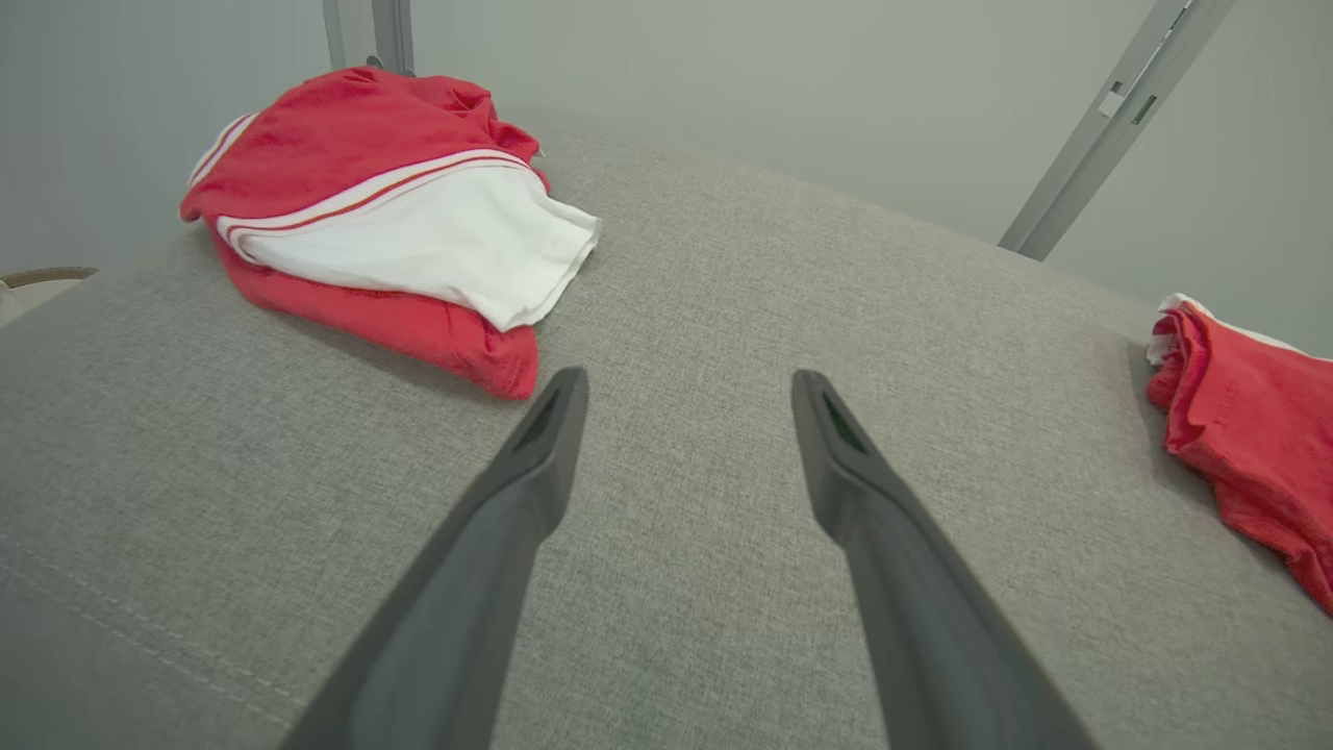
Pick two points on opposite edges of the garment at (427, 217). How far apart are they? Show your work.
True size: about 19.7 cm
Endpoints: (218, 138), (574, 273)
Apparent size = sqrt((574 - 218)^2 + (273 - 138)^2) = 381 px
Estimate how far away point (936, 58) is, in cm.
62.1
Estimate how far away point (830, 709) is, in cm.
15.3
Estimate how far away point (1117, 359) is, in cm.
31.1
